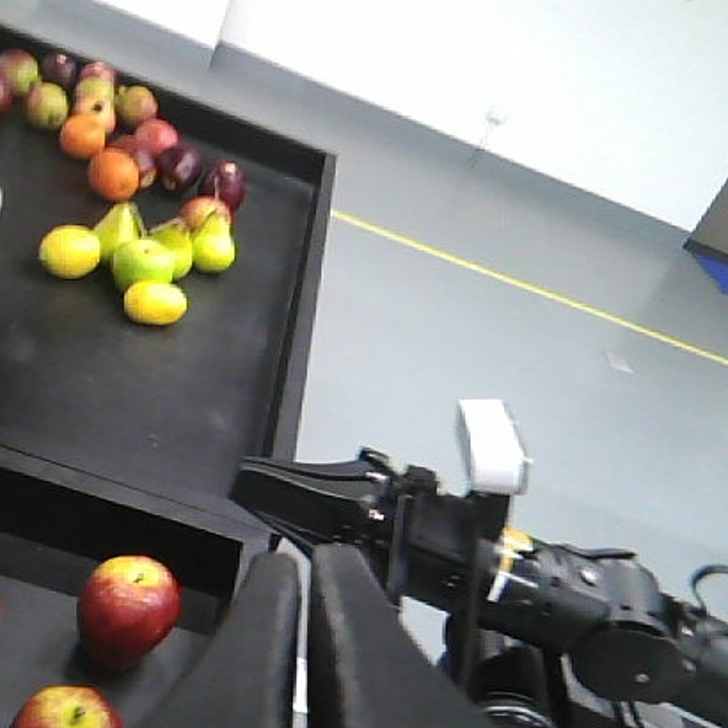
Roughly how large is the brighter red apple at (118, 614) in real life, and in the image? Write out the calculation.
True size ≈ 8.2 cm
Edges: (85, 648), (165, 568)
Size in the image = sqrt((165 - 85)^2 + (648 - 568)^2) = 113 px
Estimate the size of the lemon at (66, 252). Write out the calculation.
True size ≈ 7.2 cm
Edges: (39, 252), (100, 252)
Size in the image = 100 - 39 = 61 px
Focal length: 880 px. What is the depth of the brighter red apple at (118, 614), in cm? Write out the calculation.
Distance from the camera = focal length * true size / size in the image = 880 * 8.2 / 113 = 63.9 cm
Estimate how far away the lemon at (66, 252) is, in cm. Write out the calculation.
Distance from the camera = focal length * true size / size in the image = 880 * 7.2 / 61 = 103.9 cm
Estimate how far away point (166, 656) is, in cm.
72.9
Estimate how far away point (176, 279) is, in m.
1.203
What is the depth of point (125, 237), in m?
1.141
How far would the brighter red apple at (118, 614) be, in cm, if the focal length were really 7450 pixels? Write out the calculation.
Distance from the camera = focal length * true size / size in the image = 7450 * 8.2 / 113 = 540.6 cm
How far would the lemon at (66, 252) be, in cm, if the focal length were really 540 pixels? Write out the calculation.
Distance from the camera = focal length * true size / size in the image = 540 * 7.2 / 61 = 63.7 cm
